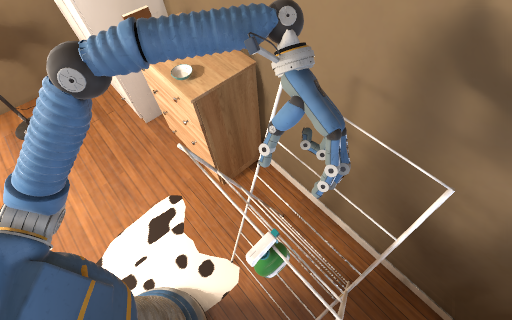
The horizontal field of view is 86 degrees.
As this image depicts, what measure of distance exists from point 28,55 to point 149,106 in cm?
136.2

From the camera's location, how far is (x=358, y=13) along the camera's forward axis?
3.005ft

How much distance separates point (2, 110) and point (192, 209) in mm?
2420

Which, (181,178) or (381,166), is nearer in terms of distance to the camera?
(381,166)

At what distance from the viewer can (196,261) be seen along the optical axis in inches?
74.29

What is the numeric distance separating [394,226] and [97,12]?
7.436ft

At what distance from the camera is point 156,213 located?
2.109m

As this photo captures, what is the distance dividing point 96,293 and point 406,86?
3.918ft

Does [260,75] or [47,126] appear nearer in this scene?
[47,126]

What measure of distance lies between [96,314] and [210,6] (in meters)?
1.582

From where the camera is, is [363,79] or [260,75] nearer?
[363,79]

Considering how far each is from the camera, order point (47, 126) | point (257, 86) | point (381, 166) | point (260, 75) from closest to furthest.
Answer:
point (47, 126) < point (381, 166) < point (260, 75) < point (257, 86)

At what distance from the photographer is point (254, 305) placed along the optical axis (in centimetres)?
171.4

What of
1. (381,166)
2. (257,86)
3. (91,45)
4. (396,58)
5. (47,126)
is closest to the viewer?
(91,45)

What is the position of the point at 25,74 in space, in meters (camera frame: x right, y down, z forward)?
(-2.331, -0.865, 2.780)

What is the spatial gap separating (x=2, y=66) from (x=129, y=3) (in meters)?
1.697

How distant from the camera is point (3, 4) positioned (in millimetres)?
2372

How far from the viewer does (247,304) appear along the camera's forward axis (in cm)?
172.0

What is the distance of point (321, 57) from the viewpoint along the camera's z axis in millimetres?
1161

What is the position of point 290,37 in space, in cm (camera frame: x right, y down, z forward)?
(6.6, -23.4, 52.6)

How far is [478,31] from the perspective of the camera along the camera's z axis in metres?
0.694

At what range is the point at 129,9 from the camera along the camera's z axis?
1.947 metres

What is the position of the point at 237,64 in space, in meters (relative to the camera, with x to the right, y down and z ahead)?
(-0.105, -0.540, 1.554)
